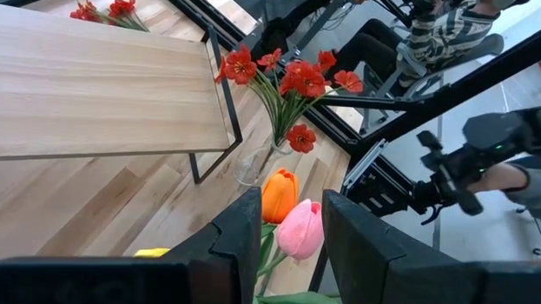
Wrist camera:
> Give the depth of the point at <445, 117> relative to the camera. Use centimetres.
around 324.8 cm
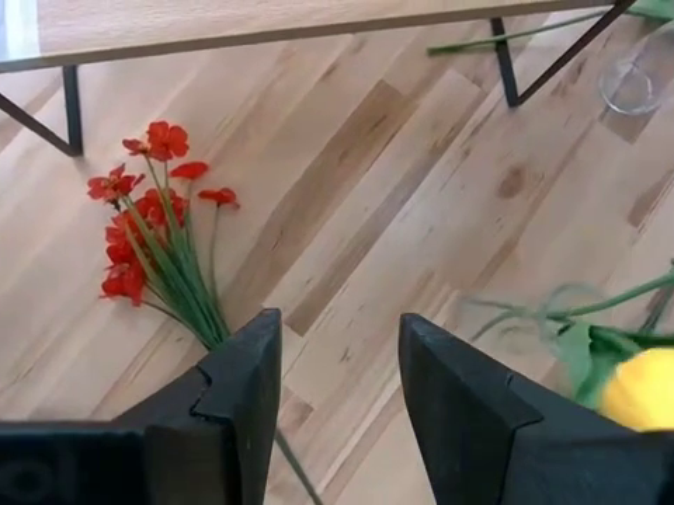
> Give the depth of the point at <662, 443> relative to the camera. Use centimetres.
around 3.9 cm
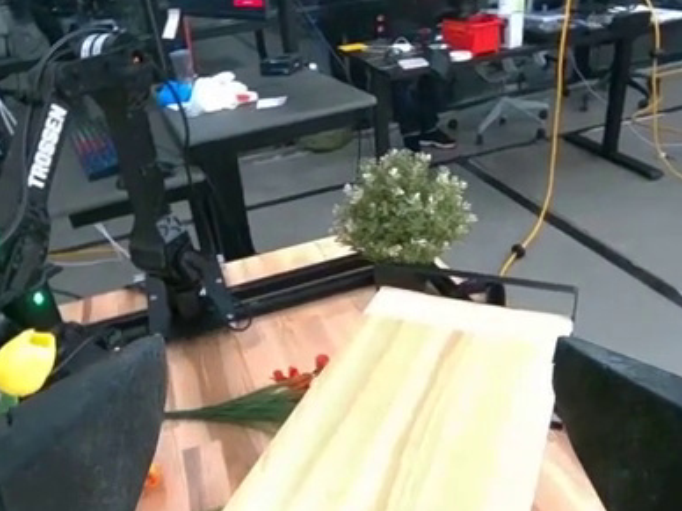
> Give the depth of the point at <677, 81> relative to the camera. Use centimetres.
around 429.8 cm
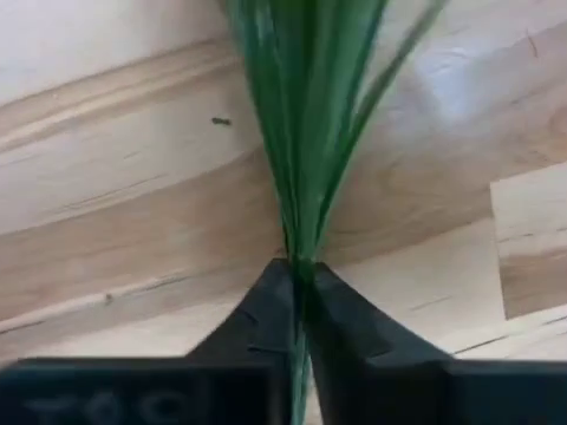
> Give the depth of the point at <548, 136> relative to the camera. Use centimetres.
around 8.5 cm
